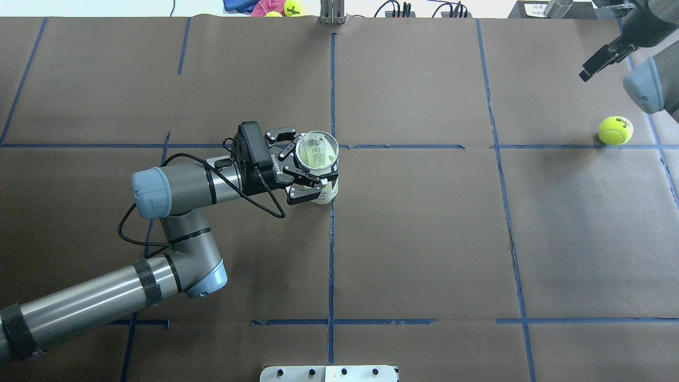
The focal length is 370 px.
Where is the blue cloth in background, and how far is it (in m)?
(230, 6), 1.176 m
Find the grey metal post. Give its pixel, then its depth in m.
(332, 11), 0.990 m
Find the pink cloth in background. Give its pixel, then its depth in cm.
(263, 7), 115.9 cm
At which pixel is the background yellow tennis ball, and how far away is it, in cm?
(291, 8), 112.3 cm
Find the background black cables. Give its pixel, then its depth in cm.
(459, 10), 112.7 cm
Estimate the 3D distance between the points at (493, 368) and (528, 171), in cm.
44.7
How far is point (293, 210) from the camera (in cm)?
84.5
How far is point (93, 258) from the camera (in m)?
0.794
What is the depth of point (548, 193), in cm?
85.7
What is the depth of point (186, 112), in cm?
93.1
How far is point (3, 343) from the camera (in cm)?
49.0
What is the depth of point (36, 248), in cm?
79.6
